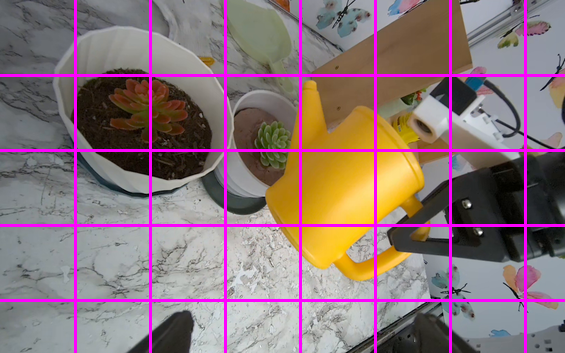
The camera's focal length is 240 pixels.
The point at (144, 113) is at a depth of 23.8 cm.
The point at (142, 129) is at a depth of 25.9 cm.
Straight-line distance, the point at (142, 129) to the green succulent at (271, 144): 14.2 cm.
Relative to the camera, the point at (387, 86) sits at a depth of 43.1 cm.
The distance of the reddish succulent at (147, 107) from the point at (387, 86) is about 38.8 cm.
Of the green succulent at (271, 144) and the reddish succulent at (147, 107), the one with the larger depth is the green succulent.
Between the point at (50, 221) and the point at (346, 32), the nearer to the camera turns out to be the point at (50, 221).
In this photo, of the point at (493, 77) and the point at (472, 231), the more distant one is the point at (493, 77).
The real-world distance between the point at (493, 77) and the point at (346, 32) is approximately 46.2 cm.
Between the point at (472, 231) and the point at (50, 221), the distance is 39.3 cm.
